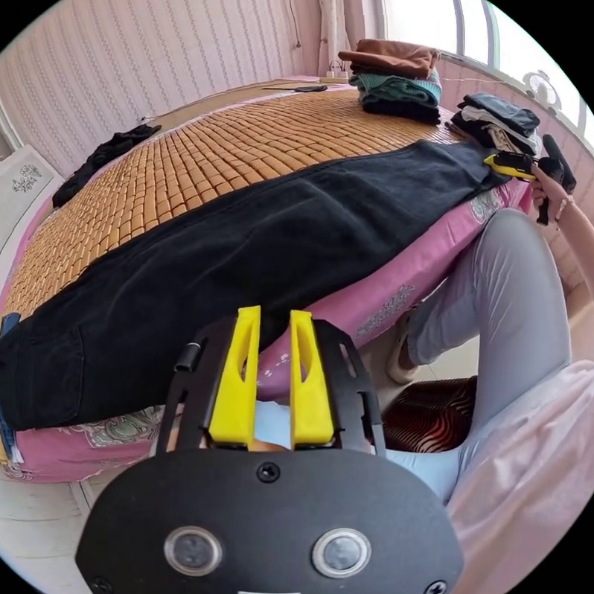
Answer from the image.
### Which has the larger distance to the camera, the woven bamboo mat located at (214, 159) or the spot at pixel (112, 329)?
Depth comparison of the woven bamboo mat located at (214, 159) and the spot at pixel (112, 329): the farther is the woven bamboo mat located at (214, 159).

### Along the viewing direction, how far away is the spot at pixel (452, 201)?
The spot at pixel (452, 201) sits 29.7 centimetres from the camera.

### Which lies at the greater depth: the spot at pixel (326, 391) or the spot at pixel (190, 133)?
Of the pair the spot at pixel (326, 391) and the spot at pixel (190, 133), the one farther out is the spot at pixel (190, 133).

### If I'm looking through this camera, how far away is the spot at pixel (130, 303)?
The spot at pixel (130, 303) is at a depth of 20.7 centimetres.

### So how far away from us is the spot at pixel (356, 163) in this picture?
The spot at pixel (356, 163) is at a depth of 33.3 centimetres.

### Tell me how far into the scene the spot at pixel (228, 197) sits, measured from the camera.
As far as I can tell, the spot at pixel (228, 197) is 30.3 centimetres from the camera.

